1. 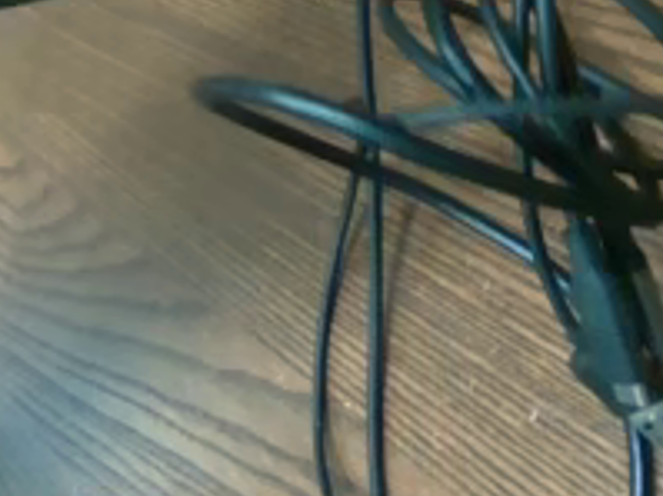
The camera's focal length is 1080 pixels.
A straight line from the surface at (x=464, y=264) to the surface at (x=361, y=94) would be 7.7 centimetres long.
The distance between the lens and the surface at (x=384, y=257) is 33.1 centimetres.
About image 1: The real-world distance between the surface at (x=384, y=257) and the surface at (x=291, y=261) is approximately 4.3 centimetres.
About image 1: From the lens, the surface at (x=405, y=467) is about 30.9 centimetres away.
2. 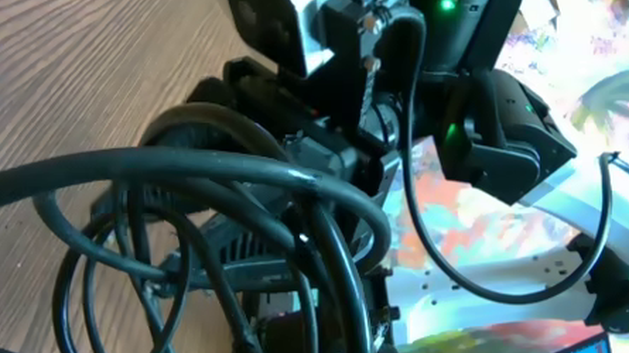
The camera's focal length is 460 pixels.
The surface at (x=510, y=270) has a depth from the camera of 42.5 centimetres.
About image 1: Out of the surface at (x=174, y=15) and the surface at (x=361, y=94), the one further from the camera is the surface at (x=174, y=15).
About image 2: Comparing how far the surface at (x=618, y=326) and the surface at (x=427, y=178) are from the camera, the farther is the surface at (x=427, y=178).
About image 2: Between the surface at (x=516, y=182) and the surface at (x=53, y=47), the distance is 39.5 centimetres.
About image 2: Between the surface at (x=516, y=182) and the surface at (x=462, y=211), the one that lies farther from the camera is the surface at (x=462, y=211).
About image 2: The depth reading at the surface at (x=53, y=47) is 42.3 centimetres.
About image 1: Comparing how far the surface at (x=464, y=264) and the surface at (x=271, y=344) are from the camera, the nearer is the surface at (x=464, y=264).
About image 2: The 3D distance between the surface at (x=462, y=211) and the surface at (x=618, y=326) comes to 72.7 centimetres.
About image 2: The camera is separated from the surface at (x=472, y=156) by 26.6 centimetres.
